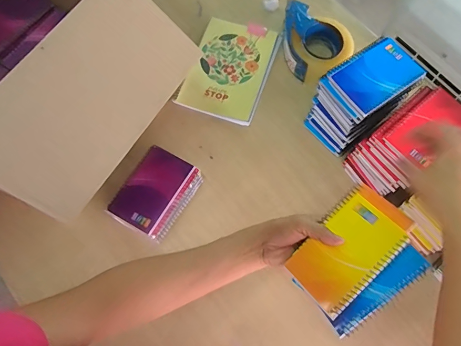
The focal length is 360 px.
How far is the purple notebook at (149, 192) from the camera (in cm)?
56.3
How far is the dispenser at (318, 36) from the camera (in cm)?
70.3
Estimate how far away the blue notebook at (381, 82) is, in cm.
54.4
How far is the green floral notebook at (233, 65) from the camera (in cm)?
69.9
